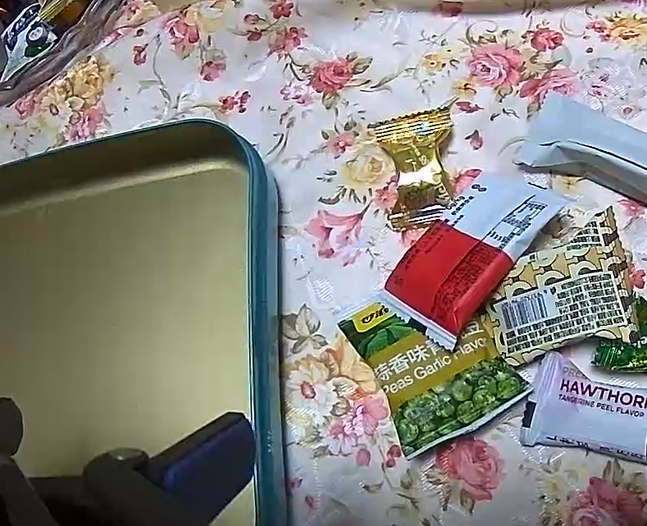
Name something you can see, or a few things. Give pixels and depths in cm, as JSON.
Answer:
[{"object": "green pea packet", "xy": [442, 380], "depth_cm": 22.0}, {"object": "red-and-white packet", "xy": [467, 265], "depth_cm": 22.3}, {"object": "gold candy", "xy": [417, 166], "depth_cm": 25.3}, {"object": "white hawthorn strip", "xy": [606, 404], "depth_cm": 19.9}, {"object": "grey bar", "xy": [614, 158], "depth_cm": 22.3}]

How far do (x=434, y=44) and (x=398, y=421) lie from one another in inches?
7.34

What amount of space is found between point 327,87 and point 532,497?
213 millimetres

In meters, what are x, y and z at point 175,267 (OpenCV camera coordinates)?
(-0.071, 0.002, 0.288)

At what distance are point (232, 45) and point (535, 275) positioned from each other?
0.201 m

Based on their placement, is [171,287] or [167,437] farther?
[171,287]

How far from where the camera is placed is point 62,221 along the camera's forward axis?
0.321 m

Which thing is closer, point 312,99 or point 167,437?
point 167,437

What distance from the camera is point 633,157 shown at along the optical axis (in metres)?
0.219

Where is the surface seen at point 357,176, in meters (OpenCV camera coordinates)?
(0.015, -0.039, 0.279)

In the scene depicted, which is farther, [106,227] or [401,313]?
[106,227]

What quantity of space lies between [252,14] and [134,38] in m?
0.072

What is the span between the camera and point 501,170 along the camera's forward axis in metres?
0.258

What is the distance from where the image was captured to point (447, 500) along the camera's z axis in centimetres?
21.9

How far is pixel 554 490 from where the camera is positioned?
20.6 centimetres

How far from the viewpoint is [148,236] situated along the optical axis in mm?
300

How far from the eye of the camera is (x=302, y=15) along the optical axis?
0.993 feet

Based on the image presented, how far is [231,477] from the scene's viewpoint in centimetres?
12.0
